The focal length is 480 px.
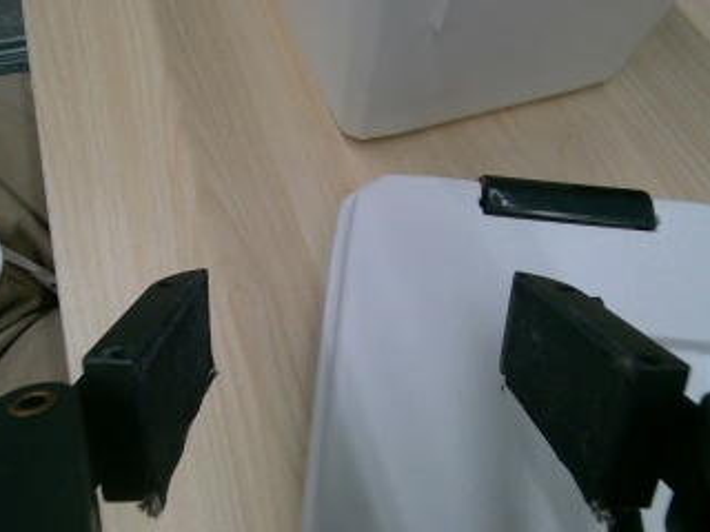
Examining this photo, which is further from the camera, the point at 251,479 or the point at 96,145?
the point at 96,145

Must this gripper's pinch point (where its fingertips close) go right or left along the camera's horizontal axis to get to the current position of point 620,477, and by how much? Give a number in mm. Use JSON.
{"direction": "right", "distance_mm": 42}

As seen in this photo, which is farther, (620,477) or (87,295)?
(87,295)

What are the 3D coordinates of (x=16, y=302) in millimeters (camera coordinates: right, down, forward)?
(-218, 24, 290)

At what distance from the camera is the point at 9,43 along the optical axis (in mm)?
1018

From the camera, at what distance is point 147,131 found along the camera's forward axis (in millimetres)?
231

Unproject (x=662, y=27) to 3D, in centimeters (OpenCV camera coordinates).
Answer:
(17.8, -13.9, 29.8)

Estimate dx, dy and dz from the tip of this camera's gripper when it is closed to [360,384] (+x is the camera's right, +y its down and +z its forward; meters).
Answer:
(0.003, 0.034, 0.051)

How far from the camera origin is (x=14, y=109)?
1.066 feet

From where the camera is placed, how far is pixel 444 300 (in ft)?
0.59

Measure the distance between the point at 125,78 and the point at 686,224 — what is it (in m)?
0.27

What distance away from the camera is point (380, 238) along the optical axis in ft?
0.61

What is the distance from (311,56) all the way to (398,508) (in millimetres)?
205

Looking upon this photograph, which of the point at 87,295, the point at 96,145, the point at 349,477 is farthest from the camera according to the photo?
the point at 96,145

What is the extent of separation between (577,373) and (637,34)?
8.64 inches

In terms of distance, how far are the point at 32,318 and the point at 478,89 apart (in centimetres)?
29.3

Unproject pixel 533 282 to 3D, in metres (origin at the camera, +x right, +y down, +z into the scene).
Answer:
(0.035, 0.003, 0.099)

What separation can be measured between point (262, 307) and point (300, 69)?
0.14 metres

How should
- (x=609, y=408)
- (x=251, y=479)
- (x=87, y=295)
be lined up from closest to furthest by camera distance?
(x=609, y=408) → (x=251, y=479) → (x=87, y=295)

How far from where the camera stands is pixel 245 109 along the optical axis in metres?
0.24

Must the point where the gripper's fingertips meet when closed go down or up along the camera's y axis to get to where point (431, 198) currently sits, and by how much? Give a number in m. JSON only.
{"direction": "up", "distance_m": 0.034}

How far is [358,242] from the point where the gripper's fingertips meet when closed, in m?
0.07

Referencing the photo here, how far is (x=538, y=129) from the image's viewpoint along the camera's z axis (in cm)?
25.5

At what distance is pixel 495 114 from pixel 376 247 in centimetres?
12.0

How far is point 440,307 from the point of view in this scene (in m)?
0.18

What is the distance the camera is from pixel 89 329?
0.19 meters

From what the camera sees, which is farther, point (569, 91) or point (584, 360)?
point (569, 91)
